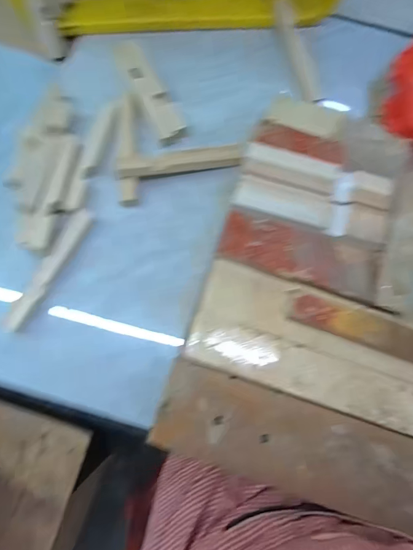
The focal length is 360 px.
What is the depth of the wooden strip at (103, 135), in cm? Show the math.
Endpoints: (114, 101), (84, 177)
Actual size ≈ 9.9 cm
Size in pixels = √((114 − 84)² + (177 − 101)²) = 82 px
Distance from the camera = focal length × actual size / size in pixels = 360 × 9.9 / 82 = 43.5 cm
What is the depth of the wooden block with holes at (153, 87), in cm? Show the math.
Endpoints: (120, 42), (177, 138)
Actual size ≈ 14.3 cm
Size in pixels = √((177 − 120)² + (138 − 42)²) = 112 px
Distance from the camera = focal length × actual size / size in pixels = 360 × 14.3 / 112 = 46.0 cm
